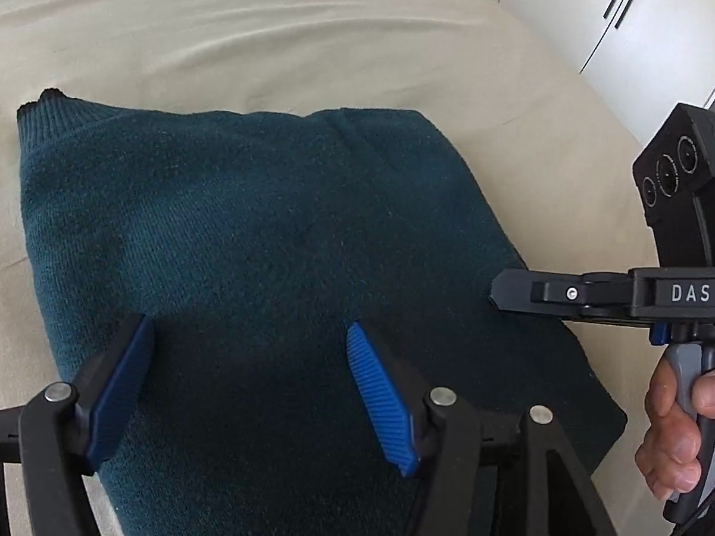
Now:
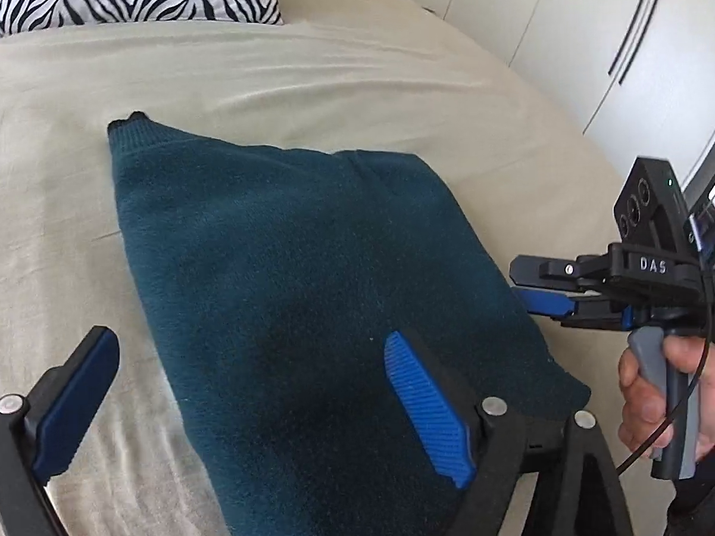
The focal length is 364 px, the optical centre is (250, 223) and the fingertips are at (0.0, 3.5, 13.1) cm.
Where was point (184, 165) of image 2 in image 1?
[102, 159]
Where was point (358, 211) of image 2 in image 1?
[345, 205]
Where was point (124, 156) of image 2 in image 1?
[30, 155]
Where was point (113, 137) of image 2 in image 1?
[21, 128]
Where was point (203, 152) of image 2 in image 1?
[128, 134]
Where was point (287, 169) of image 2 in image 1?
[245, 145]
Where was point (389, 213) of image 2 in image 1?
[388, 200]
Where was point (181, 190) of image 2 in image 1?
[100, 198]
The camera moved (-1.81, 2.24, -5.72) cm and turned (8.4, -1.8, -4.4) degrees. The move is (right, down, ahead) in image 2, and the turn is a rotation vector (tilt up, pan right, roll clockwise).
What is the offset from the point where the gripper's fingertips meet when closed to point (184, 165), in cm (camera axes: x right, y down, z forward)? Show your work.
Match in image 1: (102, 159)
Lens distortion: too large to triangulate
Depth ≈ 21.0 cm
Right of the camera = (x - centre x) · depth / focal length = (184 - 250) · 21.0 / 364 = -3.8 cm
Down from the camera = (y - centre y) · depth / focal length = (165 - 223) · 21.0 / 364 = -3.3 cm
Offset = (right, down, depth) - fingertips = (-3.8, -3.3, 21.0) - (0.0, 3.5, 13.1) = (-3.8, -6.8, 7.9) cm
Between the fingers? no
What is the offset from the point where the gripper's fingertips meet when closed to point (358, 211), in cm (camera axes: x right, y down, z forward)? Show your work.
Match in image 1: (345, 205)
Lens distortion: small
With the camera's turn undone = (345, 205) rotated by (-8.4, 1.8, 4.4) degrees = (357, 266)
Parallax in y = 266 - 211 = 55 px
Pixels from centre = 266 - 223 = 43 px
Depth = (focal length · move down - pixels from centre · move ahead) / parallax = (364 · 2.24 - 43 · (-5.72)) / 55 = (815.36 - (-245.96)) / 55 = 1061.32 / 55 = 19.3 cm
Right of the camera ≈ 5.9 cm
Down from the camera ≈ -0.7 cm
Offset = (right, down, depth) - fingertips = (5.9, -0.7, 19.3) - (0.0, 3.5, 13.1) = (5.9, -4.2, 6.2) cm
Between the fingers? no
